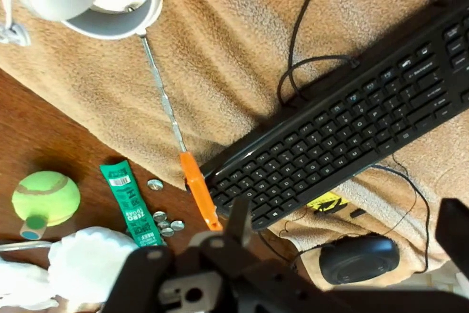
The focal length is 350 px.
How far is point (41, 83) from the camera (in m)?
0.330
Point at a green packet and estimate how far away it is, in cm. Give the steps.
Pixel: (135, 208)
Endpoints: (121, 211), (144, 200)
Span in pixels = sqrt((144 - 121)^2 + (211 - 200)^2) = 25 px
Physical span ≈ 3.1 cm
Depth = focal length * physical span / span in pixels = 350 * 3.1 / 25 = 43.4 cm
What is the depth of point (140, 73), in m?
0.336
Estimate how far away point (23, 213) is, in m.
0.375
